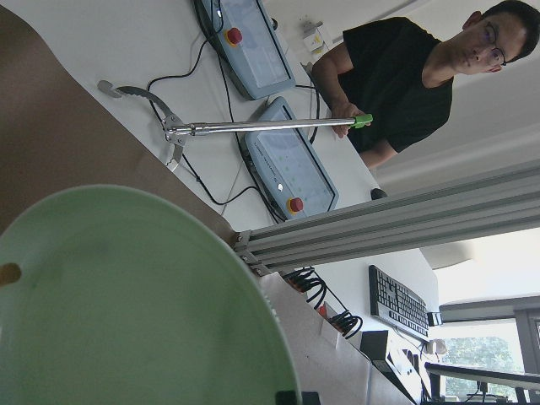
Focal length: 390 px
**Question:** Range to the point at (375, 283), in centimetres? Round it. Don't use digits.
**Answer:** One hundred twelve centimetres.

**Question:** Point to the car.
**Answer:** Car not visible.

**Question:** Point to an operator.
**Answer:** (396, 75)

